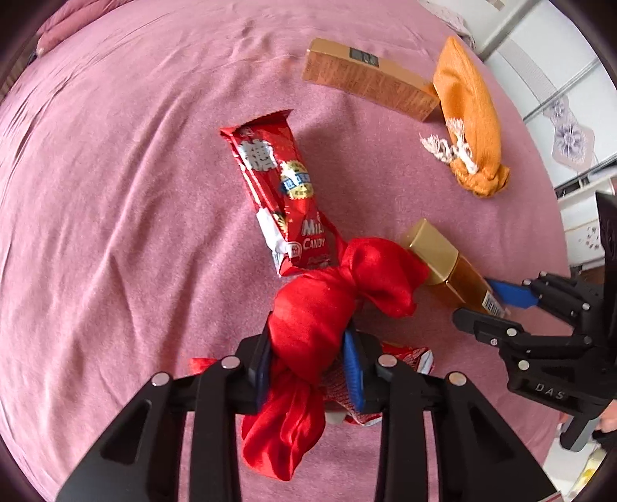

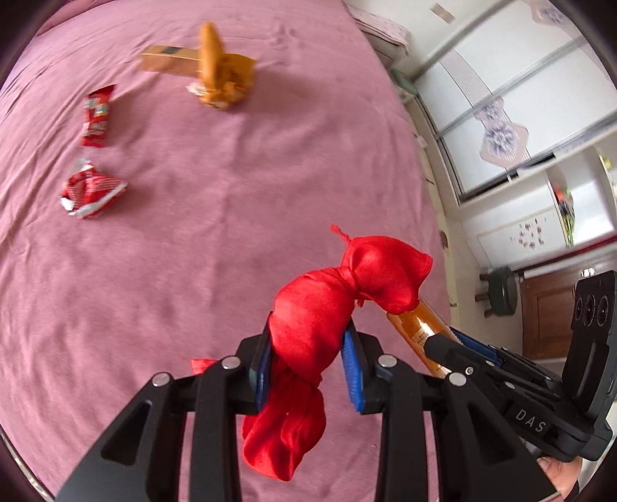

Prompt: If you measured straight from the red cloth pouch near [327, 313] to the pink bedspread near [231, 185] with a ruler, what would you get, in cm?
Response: approx 20.1 centimetres

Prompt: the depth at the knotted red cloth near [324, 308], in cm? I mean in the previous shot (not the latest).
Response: About 9.9 centimetres.

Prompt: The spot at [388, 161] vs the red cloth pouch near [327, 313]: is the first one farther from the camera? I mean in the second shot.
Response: Yes

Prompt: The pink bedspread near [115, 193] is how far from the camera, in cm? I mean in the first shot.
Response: I'd say 12.8 centimetres.

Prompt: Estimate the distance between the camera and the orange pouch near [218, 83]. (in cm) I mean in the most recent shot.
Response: Roughly 21.2 centimetres from the viewpoint.

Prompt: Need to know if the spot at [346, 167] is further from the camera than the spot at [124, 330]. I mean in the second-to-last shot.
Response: Yes

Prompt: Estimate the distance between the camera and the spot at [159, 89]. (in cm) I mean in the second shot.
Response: Roughly 22.5 centimetres.

